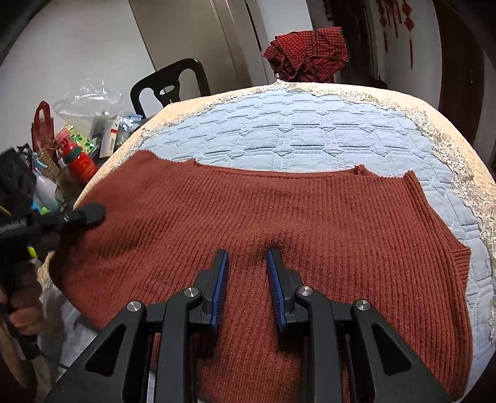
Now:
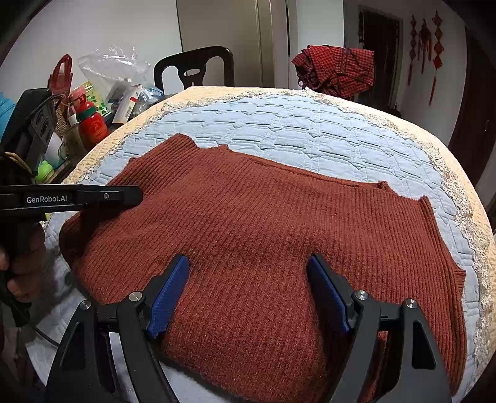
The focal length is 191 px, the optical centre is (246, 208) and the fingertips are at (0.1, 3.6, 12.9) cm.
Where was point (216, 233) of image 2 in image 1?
[185, 254]
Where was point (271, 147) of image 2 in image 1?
[240, 154]
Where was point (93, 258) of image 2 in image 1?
[85, 290]
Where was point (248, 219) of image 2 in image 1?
[212, 238]
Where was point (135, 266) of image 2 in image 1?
[121, 293]
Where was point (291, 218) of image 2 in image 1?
[254, 228]
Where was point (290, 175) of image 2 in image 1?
[256, 180]
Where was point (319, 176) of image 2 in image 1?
[286, 175]
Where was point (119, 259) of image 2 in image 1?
[107, 288]
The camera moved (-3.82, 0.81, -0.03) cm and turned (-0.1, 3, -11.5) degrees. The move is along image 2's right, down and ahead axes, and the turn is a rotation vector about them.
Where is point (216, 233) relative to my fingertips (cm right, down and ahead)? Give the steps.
Same point in image 1: (185, 254)
Lens distortion: too large to triangulate
Estimated depth ≈ 13.0 cm
Right of the camera = (x - centre x) × depth / focal length = (216 - 246) × 13.0 / 191 = -2.0 cm
Down from the camera = (y - centre y) × depth / focal length = (233 - 208) × 13.0 / 191 = 1.7 cm
From the fingertips = (right, down, depth) - fingertips = (-2.0, 1.7, 13.0) - (0.1, 3.6, 12.9) = (-2.1, -1.9, 0.1) cm
Is that point where the fingertips would close? maybe
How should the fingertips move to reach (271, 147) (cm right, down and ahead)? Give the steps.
Same point in image 1: (240, 154)
Lens distortion: small
Without the rotation = (240, 154) rotated by (0.1, -3, 11.5) degrees = (241, 152)
Parallax in x = 241 - 271 = -30 px
Pixels from centre = 241 - 246 = -5 px
Depth = (focal length × move right - pixels from centre × move ahead) / parallax = (191 × (-3.82) - (-5) × (-0.03)) / (-30) = (-729.62 - 0.15) / (-30) = -729.77 / (-30) = 24.3 cm
Right of the camera ≈ 3.3 cm
Down from the camera ≈ -8.0 cm
From the fingertips = (right, down, depth) - fingertips = (3.3, -8.0, 24.3) - (0.1, 3.6, 12.9) = (3.2, -11.6, 11.4) cm
Is that point where the fingertips would close? no
